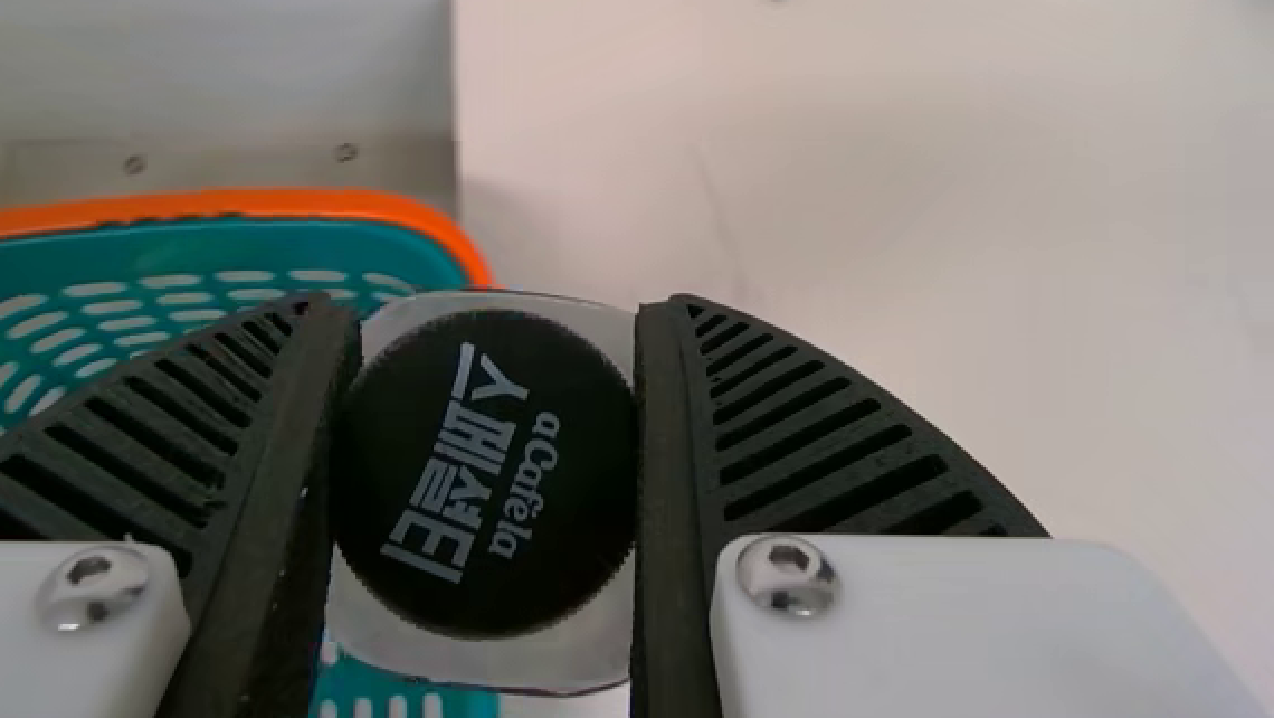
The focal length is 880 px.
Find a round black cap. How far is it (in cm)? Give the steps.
Position in the image: (486, 432)
Endpoints: (483, 312), (483, 636)
Size in pixels = 636 - 312 = 324 px
Physical size ~ 3.7 cm
Depth = focal length * physical size / size in pixels = 880 * 3.7 / 324 = 10.0 cm
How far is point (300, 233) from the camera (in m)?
0.368
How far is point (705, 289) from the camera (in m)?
0.396
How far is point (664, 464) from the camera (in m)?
0.089
